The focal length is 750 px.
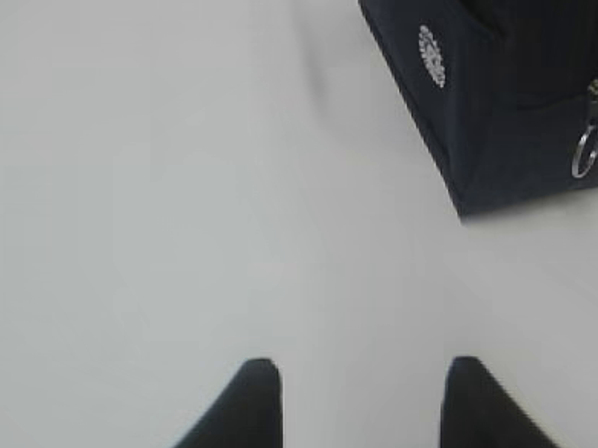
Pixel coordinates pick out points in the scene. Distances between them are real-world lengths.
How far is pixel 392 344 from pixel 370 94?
181mm

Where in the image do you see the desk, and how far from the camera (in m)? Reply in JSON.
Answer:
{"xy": [87, 178], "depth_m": 0.482}

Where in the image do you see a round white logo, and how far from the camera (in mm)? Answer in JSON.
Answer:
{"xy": [433, 55], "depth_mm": 400}

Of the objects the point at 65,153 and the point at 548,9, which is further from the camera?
the point at 65,153

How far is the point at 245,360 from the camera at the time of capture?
1.280 ft

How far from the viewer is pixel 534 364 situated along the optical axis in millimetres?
365

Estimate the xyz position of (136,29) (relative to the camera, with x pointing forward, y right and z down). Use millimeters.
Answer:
(563, -119, -143)

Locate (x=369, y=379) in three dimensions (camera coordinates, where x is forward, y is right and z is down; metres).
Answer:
(0.373, 0.035, 0.077)

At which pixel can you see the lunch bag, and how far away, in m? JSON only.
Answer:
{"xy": [529, 42], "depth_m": 0.321}

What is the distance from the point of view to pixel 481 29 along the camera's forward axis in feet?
1.08

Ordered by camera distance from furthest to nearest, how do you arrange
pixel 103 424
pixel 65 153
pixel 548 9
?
pixel 65 153 → pixel 103 424 → pixel 548 9

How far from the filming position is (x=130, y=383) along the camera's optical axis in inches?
15.46

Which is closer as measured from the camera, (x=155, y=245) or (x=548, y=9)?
(x=548, y=9)

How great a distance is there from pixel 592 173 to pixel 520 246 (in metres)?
0.06

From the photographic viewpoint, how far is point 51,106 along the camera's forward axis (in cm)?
52.7

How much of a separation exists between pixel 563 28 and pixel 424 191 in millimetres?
140

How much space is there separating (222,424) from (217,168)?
382mm

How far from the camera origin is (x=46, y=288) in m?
0.44

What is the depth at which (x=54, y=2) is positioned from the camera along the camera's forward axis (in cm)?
59.7

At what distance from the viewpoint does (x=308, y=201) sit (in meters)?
0.45
